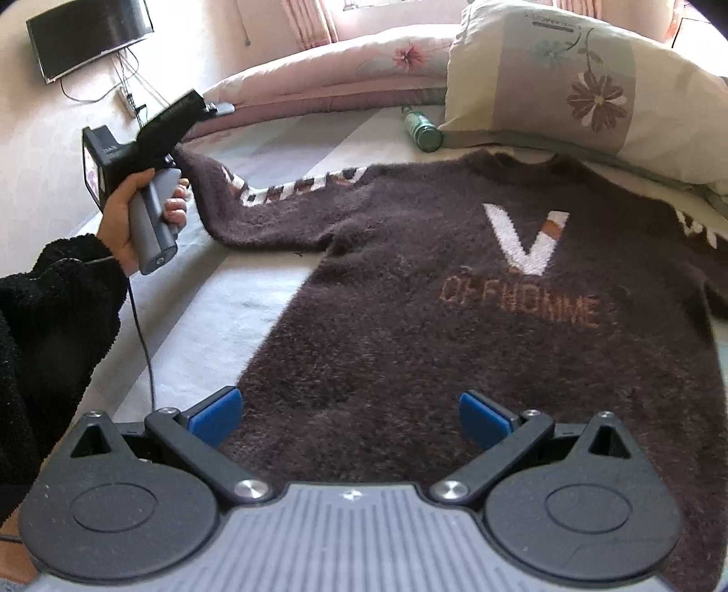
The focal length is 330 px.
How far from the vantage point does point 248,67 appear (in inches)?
79.50

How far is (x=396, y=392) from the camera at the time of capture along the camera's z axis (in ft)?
0.80

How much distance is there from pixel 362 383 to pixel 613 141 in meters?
0.54

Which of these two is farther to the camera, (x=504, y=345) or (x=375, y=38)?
(x=375, y=38)

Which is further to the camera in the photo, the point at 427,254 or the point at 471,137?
the point at 471,137

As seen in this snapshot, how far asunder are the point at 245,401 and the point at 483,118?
55.5 cm

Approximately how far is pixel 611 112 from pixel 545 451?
0.57m

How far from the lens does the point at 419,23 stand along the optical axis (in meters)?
1.66

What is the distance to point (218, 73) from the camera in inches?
70.24

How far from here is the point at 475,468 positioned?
0.198 feet

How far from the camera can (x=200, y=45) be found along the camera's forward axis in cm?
155.2

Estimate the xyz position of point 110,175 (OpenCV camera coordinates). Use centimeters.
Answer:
(-23.7, -13.4, 25.1)

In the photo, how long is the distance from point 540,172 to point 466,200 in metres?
0.13

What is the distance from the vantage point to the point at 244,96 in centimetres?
89.2

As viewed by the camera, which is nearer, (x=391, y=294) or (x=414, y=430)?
(x=414, y=430)

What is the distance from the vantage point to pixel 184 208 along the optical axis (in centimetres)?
31.0

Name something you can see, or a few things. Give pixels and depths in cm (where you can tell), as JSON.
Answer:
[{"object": "green glass bottle", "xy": [421, 127]}, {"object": "floral pillow", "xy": [568, 77], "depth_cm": 36.2}, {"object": "wall TV", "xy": [86, 36]}, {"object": "rolled pink quilt", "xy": [327, 68], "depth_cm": 72.3}, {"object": "dark brown fuzzy sweater", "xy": [477, 318], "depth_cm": 27.1}]

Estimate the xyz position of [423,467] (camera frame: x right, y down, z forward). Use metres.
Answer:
(0.047, 0.103, 0.205)
